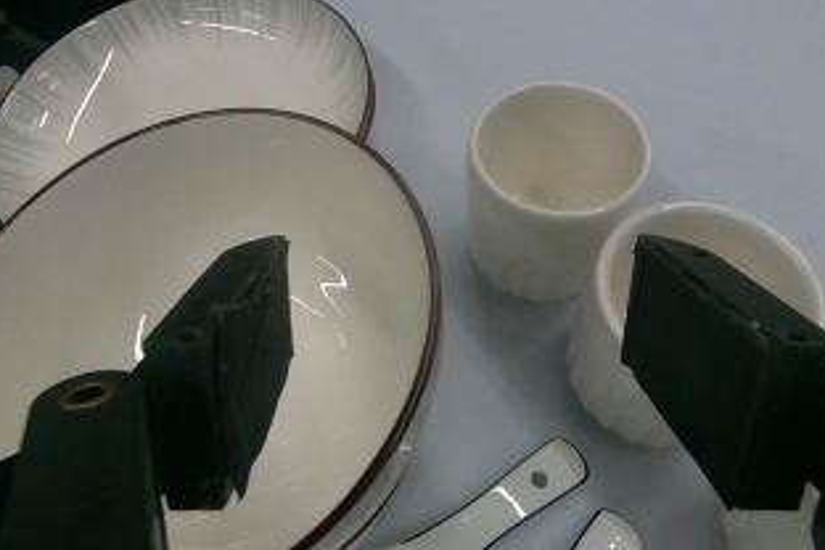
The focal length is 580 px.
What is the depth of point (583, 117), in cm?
21.8
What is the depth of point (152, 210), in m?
0.168
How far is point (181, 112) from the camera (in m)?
0.308
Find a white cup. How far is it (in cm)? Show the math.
Location: (561, 141)
Opposite edges: (486, 276), (598, 90)
Span in pixels = √((598 − 486)² + (276 − 90)²) = 217 px
Actual span ≈ 8.3 cm
Depth = focal length × actual span / span in pixels = 580 × 8.3 / 217 = 22.2 cm
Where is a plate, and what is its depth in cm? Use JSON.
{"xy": [234, 43], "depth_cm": 32.0}
